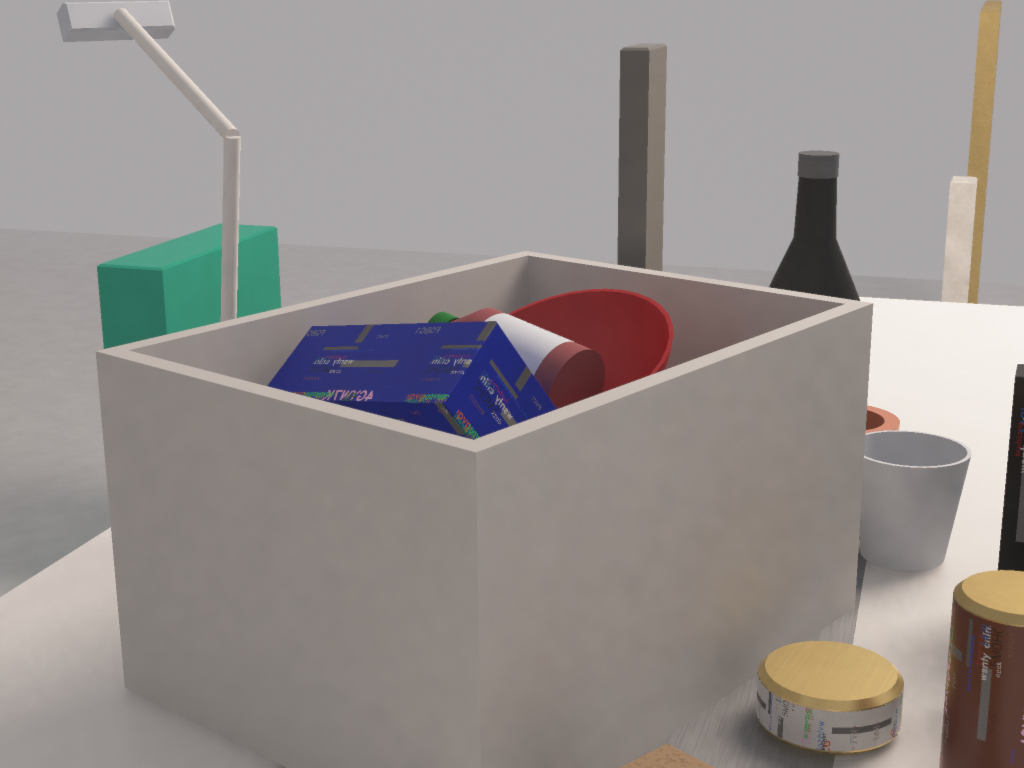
Out of the can seen at (829, 697) and the cup seen at (910, 497), the one further from the camera is the cup.
The estimated depth of the spot at pixel (718, 514) from the camera is 87.6 cm.
The actual distance between the can seen at (829, 697) and the cup seen at (910, 497) is close to 27.8 cm.
Between the spot at pixel (350, 382) and the spot at pixel (486, 451), the one more in the foreground is the spot at pixel (486, 451).
In camera coordinates, the spot at pixel (639, 141) has a depth of 221.6 cm.
